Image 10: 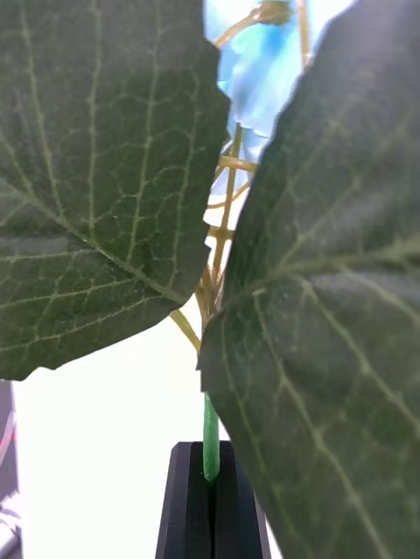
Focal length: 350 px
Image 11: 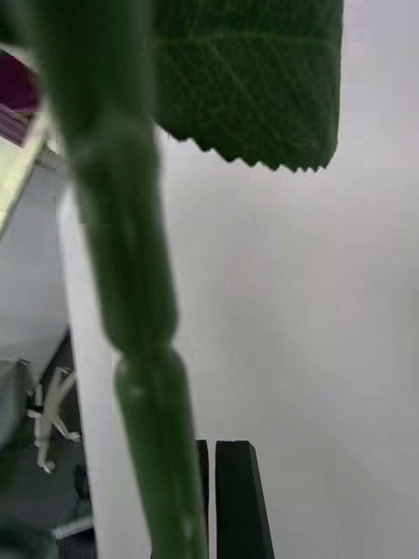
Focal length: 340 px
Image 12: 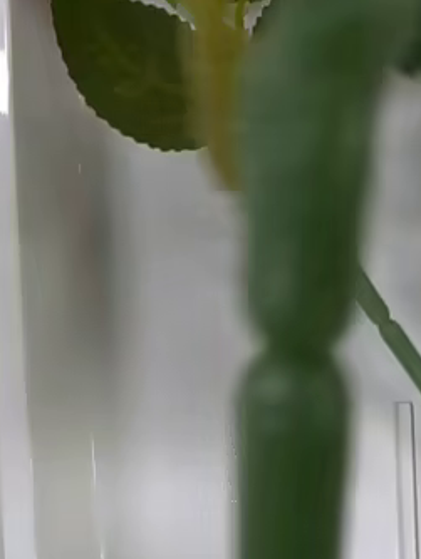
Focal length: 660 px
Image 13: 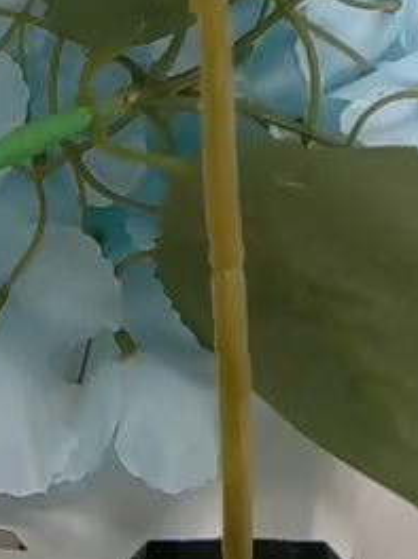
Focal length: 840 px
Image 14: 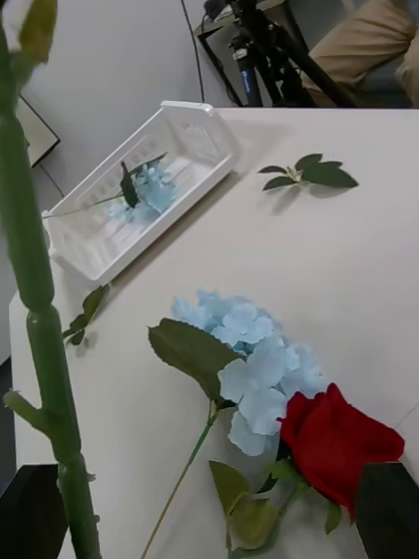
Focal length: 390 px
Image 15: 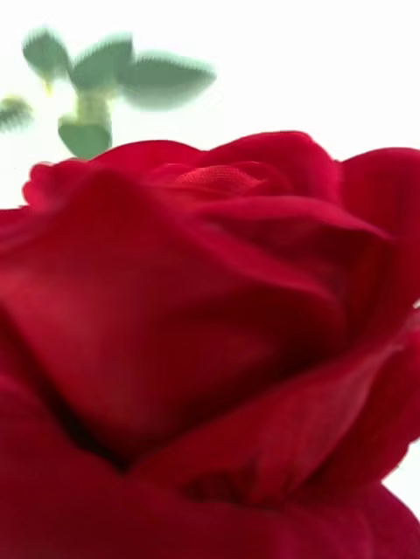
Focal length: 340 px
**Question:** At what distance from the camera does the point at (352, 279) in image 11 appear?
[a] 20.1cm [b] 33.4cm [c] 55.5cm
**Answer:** [a]

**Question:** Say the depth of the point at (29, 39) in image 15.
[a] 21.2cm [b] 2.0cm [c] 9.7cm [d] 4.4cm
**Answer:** [a]

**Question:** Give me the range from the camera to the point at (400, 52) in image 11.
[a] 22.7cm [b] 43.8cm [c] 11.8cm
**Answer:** [a]

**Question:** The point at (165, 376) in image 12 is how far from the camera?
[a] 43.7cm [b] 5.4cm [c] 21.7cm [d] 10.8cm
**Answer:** [c]

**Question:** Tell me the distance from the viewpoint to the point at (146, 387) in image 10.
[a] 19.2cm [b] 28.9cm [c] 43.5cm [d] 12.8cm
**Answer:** [c]

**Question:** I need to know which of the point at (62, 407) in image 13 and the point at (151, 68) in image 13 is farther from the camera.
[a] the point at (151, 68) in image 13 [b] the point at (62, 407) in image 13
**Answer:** [b]

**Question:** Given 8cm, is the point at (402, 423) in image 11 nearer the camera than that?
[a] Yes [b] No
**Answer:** [b]

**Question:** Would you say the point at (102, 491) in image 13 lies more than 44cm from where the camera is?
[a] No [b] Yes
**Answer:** [a]

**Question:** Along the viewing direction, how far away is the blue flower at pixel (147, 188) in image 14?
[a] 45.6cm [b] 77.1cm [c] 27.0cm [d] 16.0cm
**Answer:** [b]

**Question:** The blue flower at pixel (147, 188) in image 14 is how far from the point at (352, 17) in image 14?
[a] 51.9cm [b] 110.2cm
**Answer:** [b]

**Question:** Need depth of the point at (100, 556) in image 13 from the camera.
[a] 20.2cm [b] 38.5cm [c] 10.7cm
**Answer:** [a]

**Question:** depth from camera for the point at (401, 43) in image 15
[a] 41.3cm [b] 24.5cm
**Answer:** [b]

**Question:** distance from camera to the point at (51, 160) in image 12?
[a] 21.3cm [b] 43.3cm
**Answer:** [a]

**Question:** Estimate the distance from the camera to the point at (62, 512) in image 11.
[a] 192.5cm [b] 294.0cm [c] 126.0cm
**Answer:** [a]

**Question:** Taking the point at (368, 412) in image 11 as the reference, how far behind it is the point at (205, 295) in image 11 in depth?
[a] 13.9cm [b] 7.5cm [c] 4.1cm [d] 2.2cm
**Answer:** [a]

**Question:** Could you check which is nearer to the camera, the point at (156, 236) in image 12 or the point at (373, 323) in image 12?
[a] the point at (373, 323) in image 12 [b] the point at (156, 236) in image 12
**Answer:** [a]

